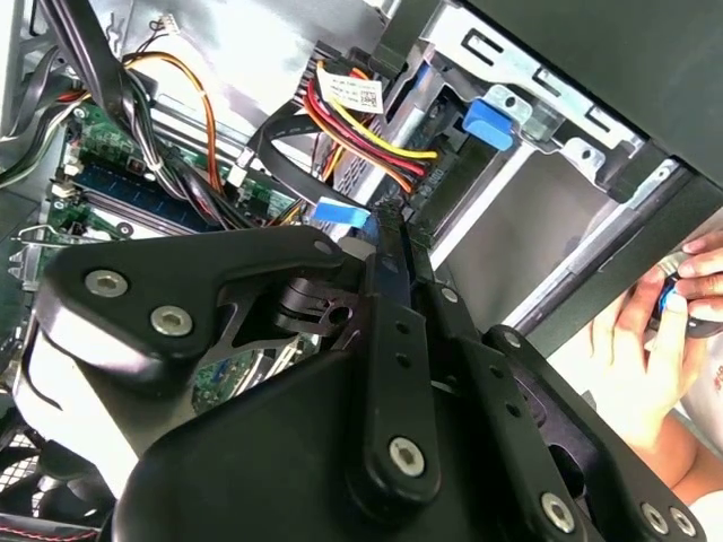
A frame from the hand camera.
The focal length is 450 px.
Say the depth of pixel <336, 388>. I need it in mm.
79 millimetres.
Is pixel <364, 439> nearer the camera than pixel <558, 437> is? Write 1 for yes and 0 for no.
1
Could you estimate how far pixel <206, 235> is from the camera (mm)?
94 millimetres.
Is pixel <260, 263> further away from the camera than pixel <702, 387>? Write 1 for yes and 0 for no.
0
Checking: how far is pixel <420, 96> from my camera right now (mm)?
161 millimetres.
